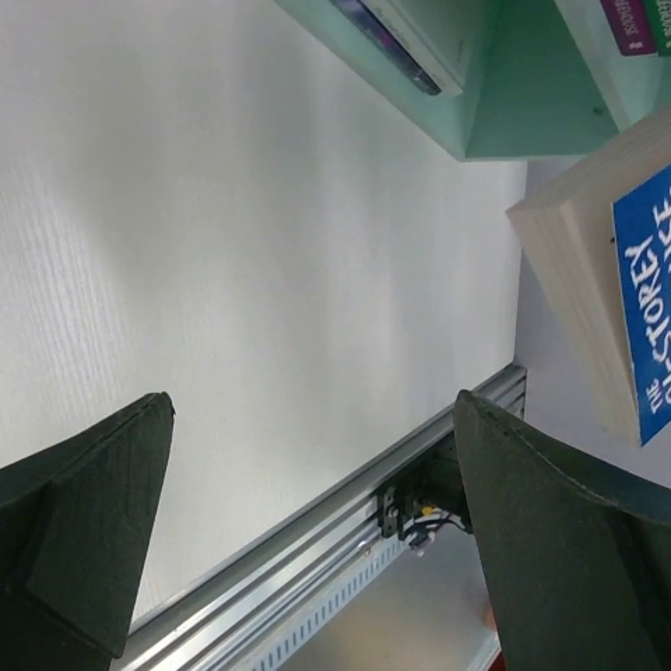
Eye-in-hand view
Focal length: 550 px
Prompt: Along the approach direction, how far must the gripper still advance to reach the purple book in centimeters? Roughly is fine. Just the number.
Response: 31

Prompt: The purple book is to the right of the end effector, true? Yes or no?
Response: Yes

